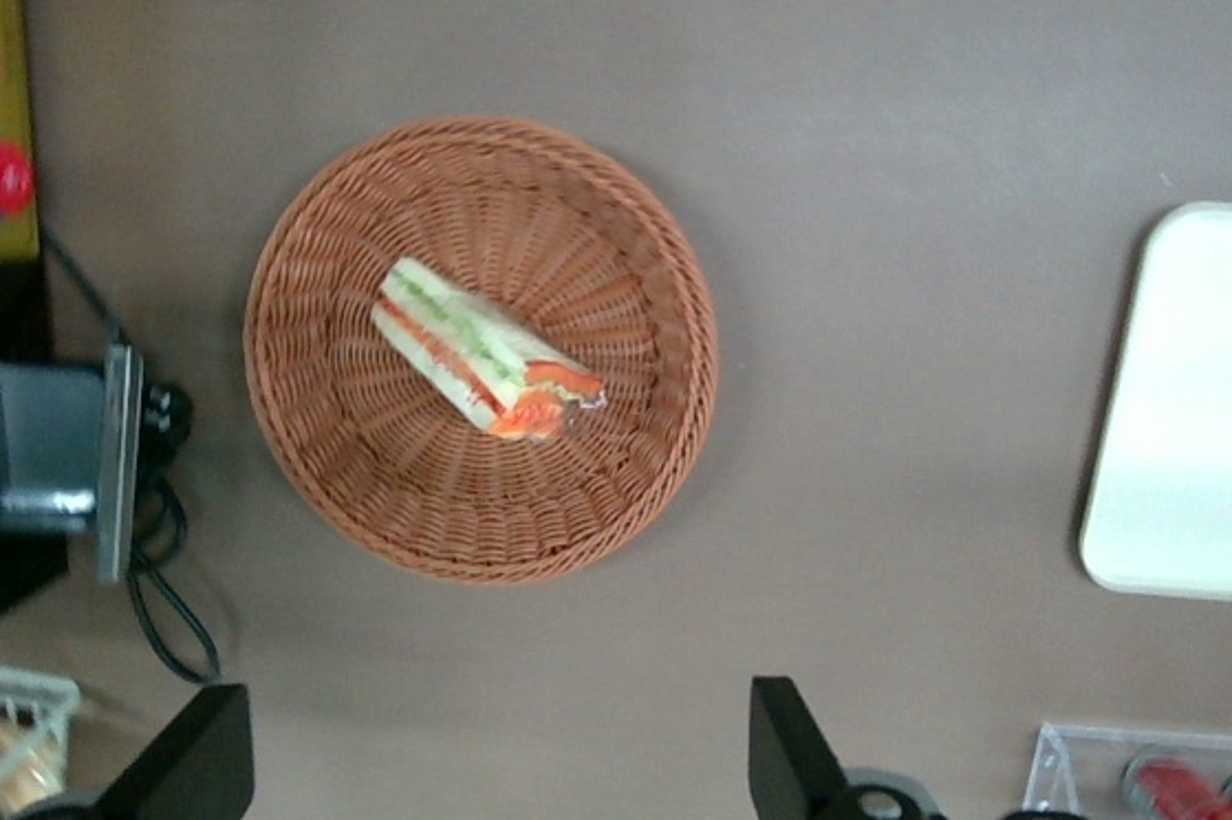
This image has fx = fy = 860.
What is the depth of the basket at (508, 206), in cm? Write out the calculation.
Physical span ≈ 29.5 cm
Edge pixels: (245, 350), (715, 350)
Span in pixels = 715 - 245 = 470 px
Distance from the camera = focal length * physical span / span in pixels = 860 * 29.5 / 470 = 54.0 cm
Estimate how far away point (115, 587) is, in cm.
63.4
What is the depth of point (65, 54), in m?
0.549
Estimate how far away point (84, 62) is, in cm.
55.0
